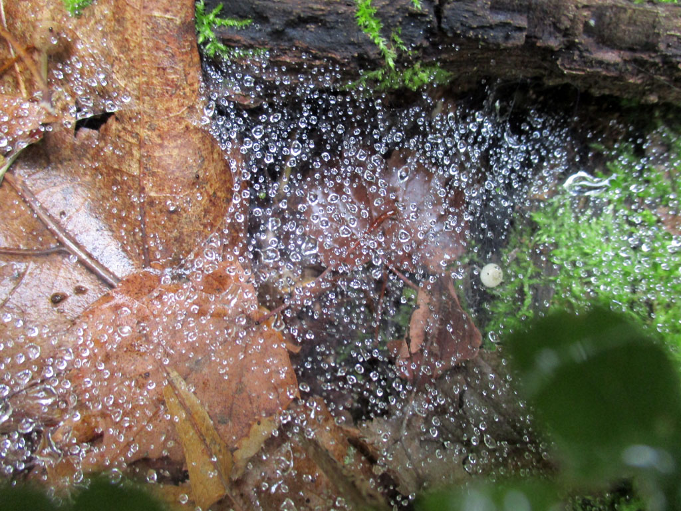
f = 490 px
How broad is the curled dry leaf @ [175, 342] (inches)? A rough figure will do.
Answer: I'd say 2 inches.
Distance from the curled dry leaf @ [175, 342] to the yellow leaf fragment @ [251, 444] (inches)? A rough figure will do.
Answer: I get 1 inch.
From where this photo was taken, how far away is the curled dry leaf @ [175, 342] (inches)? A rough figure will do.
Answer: The camera is 4 inches from the curled dry leaf @ [175, 342].
